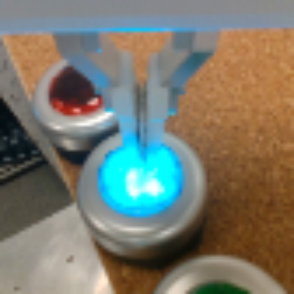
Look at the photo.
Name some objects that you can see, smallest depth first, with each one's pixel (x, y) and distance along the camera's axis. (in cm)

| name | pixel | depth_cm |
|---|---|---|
| glowing blue button light | [138, 183] | 16.4 |
| red button light | [71, 92] | 22.1 |
| black keyboard | [19, 155] | 195.4 |

